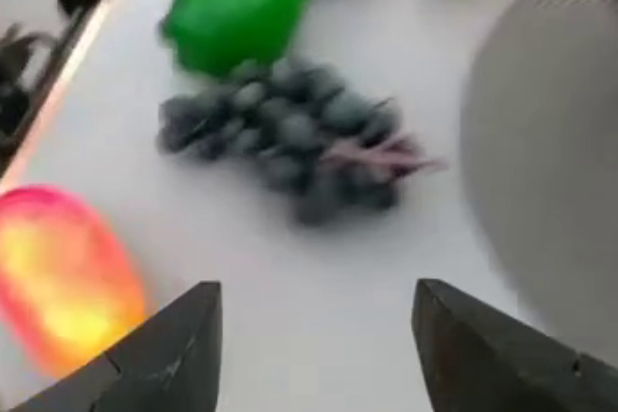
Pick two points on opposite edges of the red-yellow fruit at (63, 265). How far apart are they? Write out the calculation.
Real span: about 5.6 cm
Edge pixels: (1, 311), (111, 230)
Span in pixels = sqrt((111 - 1)^2 + (311 - 230)^2) = 137 px
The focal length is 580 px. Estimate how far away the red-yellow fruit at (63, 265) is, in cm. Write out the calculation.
Depth = focal length * real span / span in pixels = 580 * 5.6 / 137 = 23.7 cm
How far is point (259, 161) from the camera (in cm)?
26.8
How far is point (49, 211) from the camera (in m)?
0.255
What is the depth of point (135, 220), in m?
0.310
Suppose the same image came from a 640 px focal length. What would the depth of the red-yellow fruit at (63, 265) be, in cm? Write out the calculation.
Depth = focal length * real span / span in pixels = 640 * 5.6 / 137 = 26.2 cm
